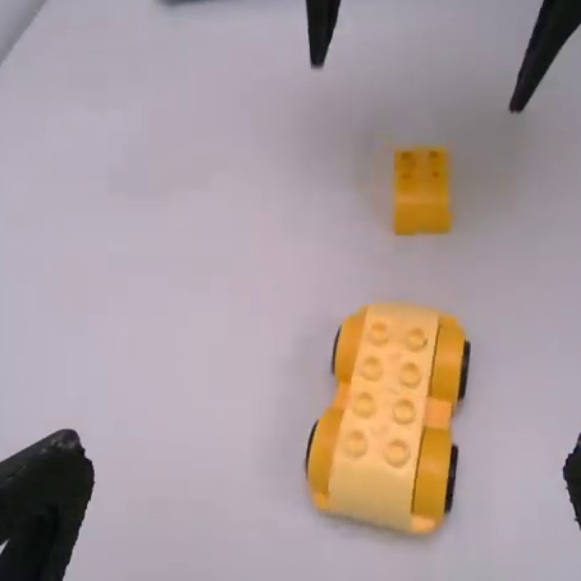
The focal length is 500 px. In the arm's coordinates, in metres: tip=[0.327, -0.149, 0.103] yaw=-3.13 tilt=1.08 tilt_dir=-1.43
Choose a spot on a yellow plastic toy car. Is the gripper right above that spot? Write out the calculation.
Yellow plastic toy car: pixel (382, 453)
Spot straight below the gripper: (406, 547)
Error right in the image: about -0.002 m
Error up in the image: about 0.028 m
Image right, in the arm's axes = (cos(yaw), sin(yaw)) = (cos(-3.13), sin(-3.13)) = (-1.000, -0.012)
Image up, in the arm's axes = (-sin(yaw), cos(yaw)) = (0.012, -1.000)
Move = error right * image right + error up * image up = -0.002 * (-1.000, -0.012) + 0.028 * (0.012, -1.000) = (0.002, -0.028) m
New position = tip + move = (0.327, -0.149) + (0.002, -0.028) = (0.329, -0.177) m
Distance to move = sqrt(0.002^2 + (-0.028)^2) = 0.028 m
Lined up (within 0.02 m)? 0.028 >= 0.02, so no
